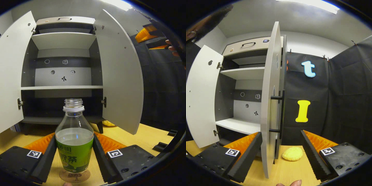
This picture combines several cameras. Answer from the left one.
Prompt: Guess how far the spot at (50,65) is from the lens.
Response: approximately 60.1 centimeters

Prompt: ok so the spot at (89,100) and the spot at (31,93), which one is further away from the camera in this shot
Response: the spot at (89,100)

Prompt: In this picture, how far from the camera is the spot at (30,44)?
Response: approximately 36.8 centimeters

